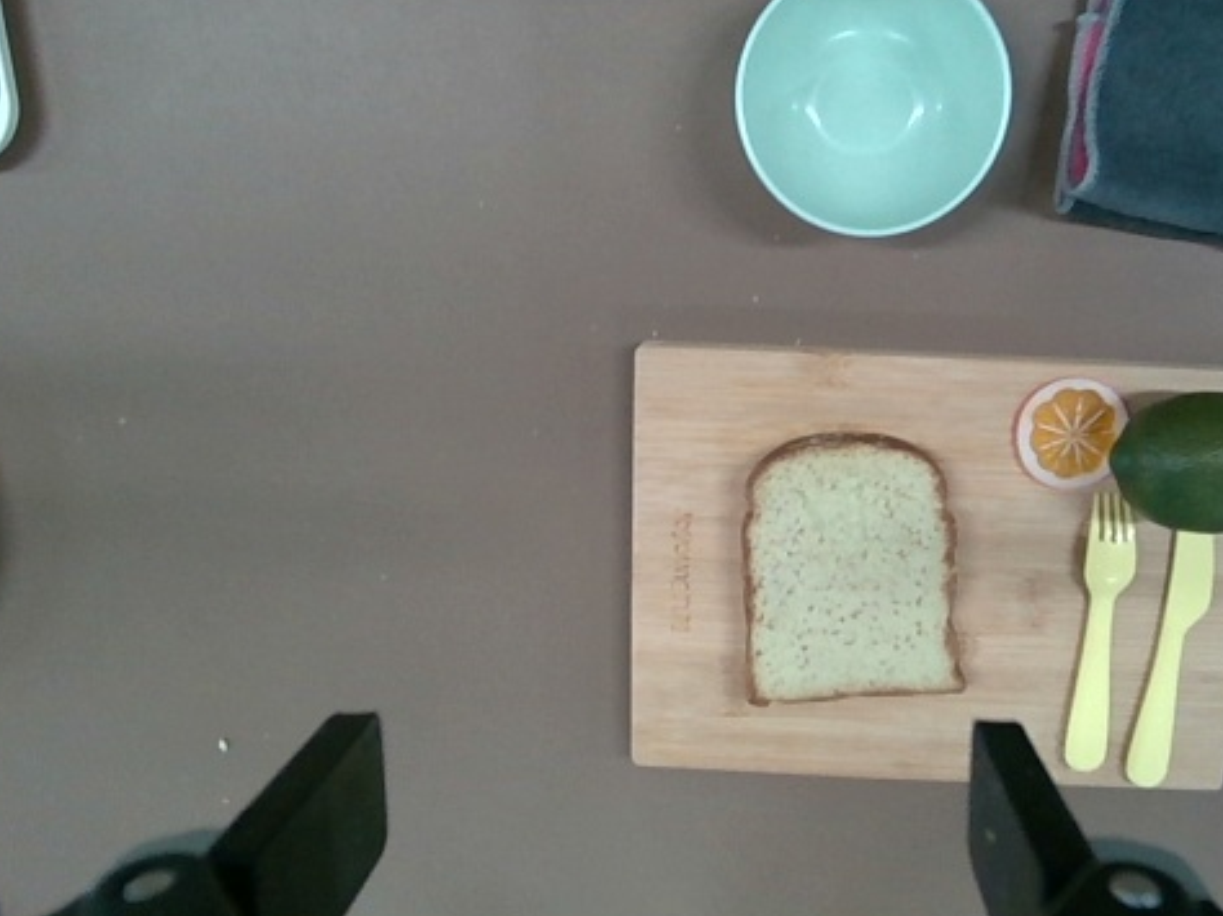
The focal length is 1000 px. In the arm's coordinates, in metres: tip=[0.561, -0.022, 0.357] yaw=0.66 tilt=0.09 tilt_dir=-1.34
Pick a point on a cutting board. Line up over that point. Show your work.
Cutting board: pixel (713, 403)
Going straight down, the gripper lands at: (748, 364)
Error right in the picture: about -0.018 m
Error up in the picture: about -0.020 m
Picture right, in the arm's axes = (cos(yaw), sin(yaw)) = (cos(0.66), sin(0.66)) = (0.790, 0.613)
Picture up, in the arm's axes = (-sin(yaw), cos(yaw)) = (-0.613, 0.790)
Move = error right * picture right + error up * picture up = -0.018 * (0.790, 0.613) + (-0.020) * (-0.613, 0.790) = (-0.002, -0.027) m
Goal = tip + move = (0.561, -0.022) + (-0.002, -0.027) = (0.559, -0.049) m
Distance to move = sqrt((-0.002)^2 + (-0.027)^2) = 0.027 m
Lined up before moving (within 0.02 m)? 0.027 >= 0.02, so no
